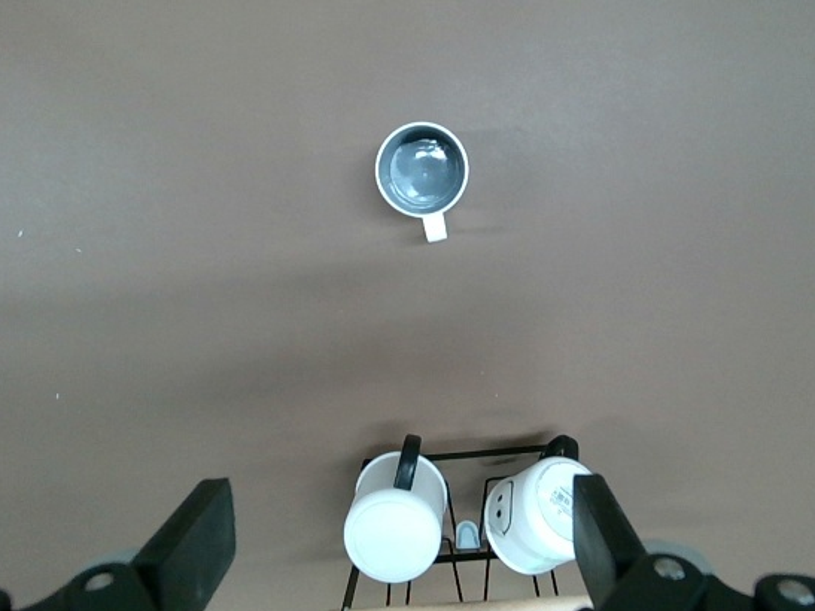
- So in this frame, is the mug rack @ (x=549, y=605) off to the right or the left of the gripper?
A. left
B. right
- B
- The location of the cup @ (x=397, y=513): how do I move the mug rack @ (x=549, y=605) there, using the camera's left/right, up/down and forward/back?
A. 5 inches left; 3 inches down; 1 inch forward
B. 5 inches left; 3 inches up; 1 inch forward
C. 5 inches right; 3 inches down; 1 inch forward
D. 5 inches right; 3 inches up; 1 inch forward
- B
